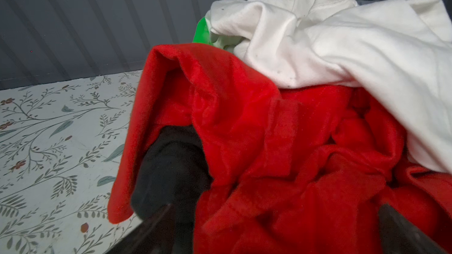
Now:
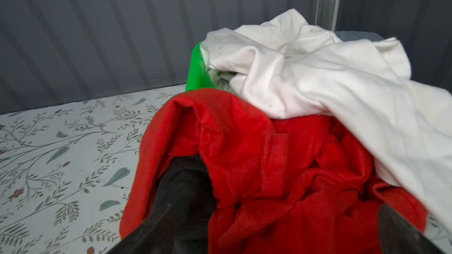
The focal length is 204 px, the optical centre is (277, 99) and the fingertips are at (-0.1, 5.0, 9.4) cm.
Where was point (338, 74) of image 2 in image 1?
[364, 32]
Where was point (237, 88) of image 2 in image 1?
[240, 54]
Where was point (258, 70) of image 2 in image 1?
[265, 31]
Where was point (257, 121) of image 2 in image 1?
[262, 88]
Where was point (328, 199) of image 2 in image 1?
[347, 182]
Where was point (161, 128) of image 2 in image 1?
[144, 87]
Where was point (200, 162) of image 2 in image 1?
[194, 133]
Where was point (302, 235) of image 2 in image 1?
[313, 226]
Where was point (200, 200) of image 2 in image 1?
[191, 177]
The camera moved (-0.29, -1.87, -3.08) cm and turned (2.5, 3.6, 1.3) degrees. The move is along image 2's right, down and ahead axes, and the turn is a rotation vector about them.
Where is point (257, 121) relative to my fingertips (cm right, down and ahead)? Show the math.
Match in image 1: (262, 88)
Lens distortion: small, but non-square pixels can throw off triangulation
Estimated depth ≈ 18.1 cm
Right of the camera ≈ -1.8 cm
Down from the camera ≈ 1.8 cm
Offset = (right, down, depth) − fingertips = (-1.8, 1.8, 18.1) − (-0.1, 5.0, 9.4) = (-1.7, -3.2, 8.7) cm
Between the fingers? no
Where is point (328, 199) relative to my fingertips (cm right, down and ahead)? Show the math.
Match in image 1: (347, 182)
Lens distortion: small, but non-square pixels can throw off triangulation
Estimated depth ≈ 13.2 cm
Right of the camera ≈ 3.3 cm
Down from the camera ≈ 6.0 cm
Offset = (right, down, depth) − fingertips = (3.3, 6.0, 13.2) − (-0.1, 5.0, 9.4) = (3.4, 1.0, 3.8) cm
Between the fingers? no
